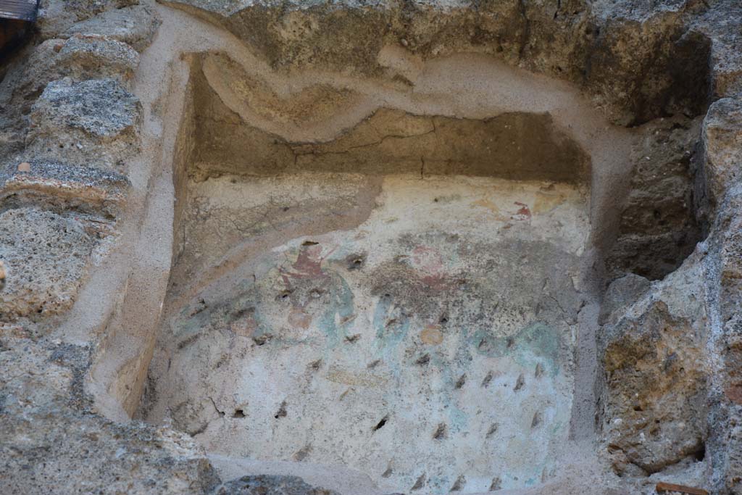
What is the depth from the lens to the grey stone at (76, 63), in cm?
325.6
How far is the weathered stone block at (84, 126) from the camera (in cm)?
304.2
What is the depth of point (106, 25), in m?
3.391
